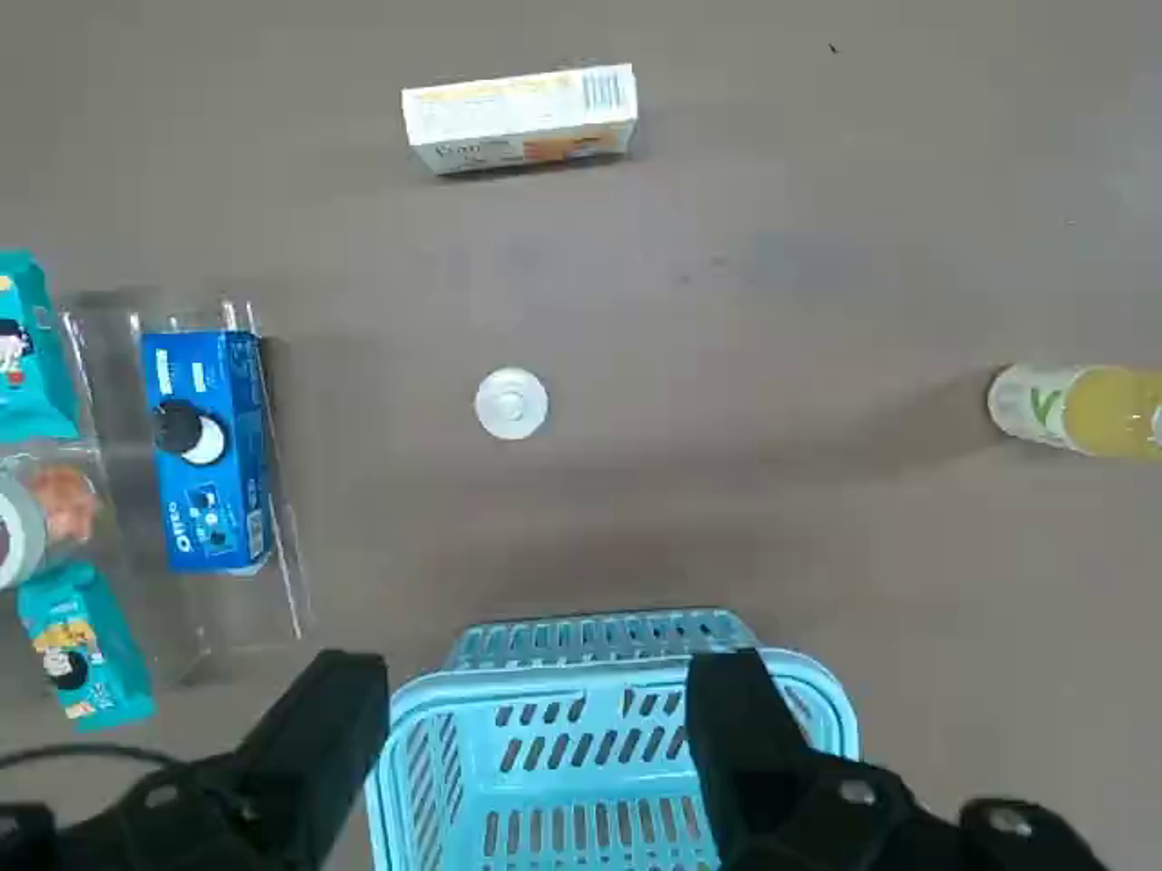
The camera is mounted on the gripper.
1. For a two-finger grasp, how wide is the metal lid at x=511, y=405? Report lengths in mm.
62 millimetres.
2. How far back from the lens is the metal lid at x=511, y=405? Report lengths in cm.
58 centimetres.
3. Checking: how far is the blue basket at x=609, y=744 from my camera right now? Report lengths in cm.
64 centimetres.
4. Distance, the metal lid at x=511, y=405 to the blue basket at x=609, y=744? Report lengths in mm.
323 millimetres.
